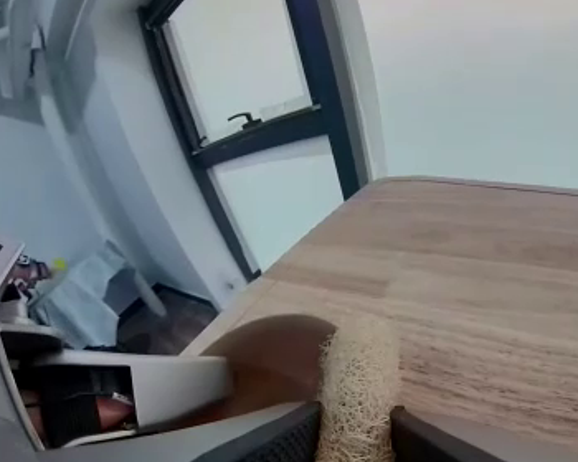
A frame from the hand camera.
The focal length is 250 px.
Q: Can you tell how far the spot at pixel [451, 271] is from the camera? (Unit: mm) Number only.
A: 190
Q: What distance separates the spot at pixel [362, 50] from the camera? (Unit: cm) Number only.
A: 68.6
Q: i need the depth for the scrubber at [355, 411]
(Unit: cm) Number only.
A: 8.0
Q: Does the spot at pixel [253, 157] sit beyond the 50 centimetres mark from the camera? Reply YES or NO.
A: YES
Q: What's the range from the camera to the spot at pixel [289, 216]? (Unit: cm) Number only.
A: 119.0
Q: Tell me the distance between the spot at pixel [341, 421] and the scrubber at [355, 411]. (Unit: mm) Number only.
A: 8
